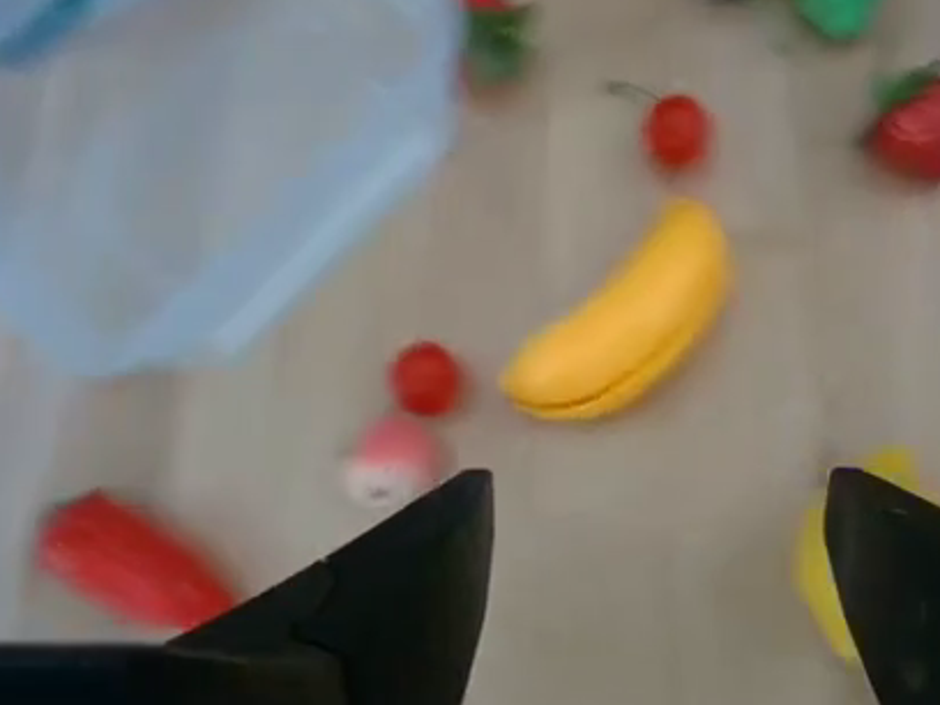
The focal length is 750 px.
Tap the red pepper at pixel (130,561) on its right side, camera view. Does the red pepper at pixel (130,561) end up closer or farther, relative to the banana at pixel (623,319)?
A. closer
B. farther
B. farther

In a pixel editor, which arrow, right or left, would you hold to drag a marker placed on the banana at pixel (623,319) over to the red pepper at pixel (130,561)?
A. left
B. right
A. left

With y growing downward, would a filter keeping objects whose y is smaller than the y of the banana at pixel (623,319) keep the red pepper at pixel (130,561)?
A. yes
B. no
B. no

